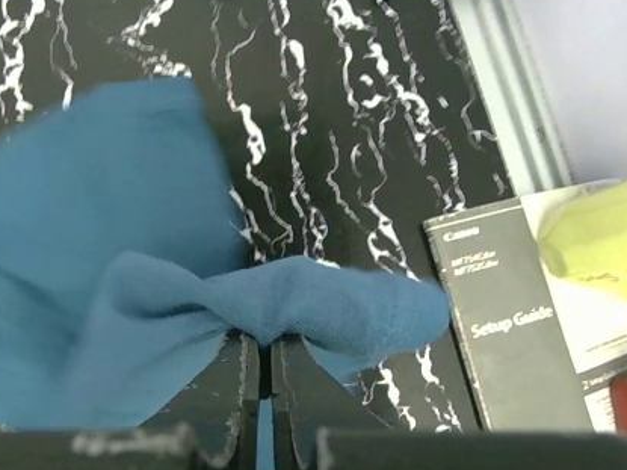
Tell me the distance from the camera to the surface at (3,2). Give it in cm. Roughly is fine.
49
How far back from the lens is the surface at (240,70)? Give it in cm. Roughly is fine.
51
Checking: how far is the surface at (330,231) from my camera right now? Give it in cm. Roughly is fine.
49
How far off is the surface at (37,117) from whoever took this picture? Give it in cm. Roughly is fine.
47
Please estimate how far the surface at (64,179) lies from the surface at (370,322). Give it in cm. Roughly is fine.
38
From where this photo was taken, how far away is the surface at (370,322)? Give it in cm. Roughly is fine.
15
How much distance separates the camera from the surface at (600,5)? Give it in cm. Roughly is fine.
49
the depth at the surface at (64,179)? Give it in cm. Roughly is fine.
46
